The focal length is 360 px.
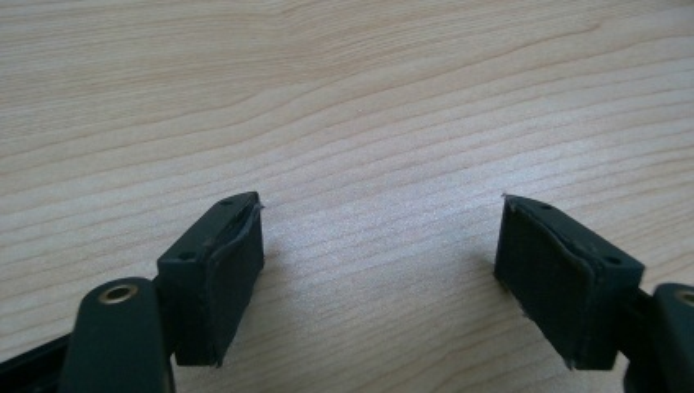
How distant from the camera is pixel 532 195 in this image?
0.125 meters

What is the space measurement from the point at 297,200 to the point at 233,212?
0.136 ft

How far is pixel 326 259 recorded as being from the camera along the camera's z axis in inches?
4.44

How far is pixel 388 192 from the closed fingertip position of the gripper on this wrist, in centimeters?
1.5

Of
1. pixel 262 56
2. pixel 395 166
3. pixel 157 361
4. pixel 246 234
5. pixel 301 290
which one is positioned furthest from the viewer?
pixel 262 56

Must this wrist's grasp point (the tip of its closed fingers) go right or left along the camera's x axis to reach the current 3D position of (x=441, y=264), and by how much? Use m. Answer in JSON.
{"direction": "right", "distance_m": 0.020}

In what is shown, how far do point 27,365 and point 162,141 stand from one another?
0.289ft

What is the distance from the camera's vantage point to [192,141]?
13.0 centimetres

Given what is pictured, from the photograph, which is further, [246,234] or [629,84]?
[629,84]

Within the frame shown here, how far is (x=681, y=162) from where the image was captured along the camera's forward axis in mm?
133

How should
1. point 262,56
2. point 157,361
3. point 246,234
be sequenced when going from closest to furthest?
point 157,361
point 246,234
point 262,56

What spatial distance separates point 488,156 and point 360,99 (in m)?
0.054

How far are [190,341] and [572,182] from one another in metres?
0.131

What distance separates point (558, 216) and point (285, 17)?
0.143 meters

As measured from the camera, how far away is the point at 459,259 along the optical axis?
11.4cm

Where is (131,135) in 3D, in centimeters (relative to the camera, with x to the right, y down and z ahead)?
(-8.0, -2.3, 13.1)

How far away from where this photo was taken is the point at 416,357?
10.1 cm

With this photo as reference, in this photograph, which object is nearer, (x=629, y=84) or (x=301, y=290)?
(x=301, y=290)

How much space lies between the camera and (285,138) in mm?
132

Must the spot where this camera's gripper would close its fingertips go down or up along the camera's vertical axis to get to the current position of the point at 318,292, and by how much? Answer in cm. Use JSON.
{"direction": "down", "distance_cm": 2.2}

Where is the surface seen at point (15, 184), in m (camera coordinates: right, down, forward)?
(-0.113, -0.004, 0.120)

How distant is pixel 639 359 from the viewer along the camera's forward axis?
62 mm

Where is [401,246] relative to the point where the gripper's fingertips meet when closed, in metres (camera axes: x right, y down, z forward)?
(0.008, 0.009, 0.002)

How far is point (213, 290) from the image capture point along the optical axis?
2.59 inches

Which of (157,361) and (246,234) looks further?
(246,234)

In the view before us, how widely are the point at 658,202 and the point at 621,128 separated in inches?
1.29

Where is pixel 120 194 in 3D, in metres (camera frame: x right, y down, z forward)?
(-0.077, -0.001, 0.120)
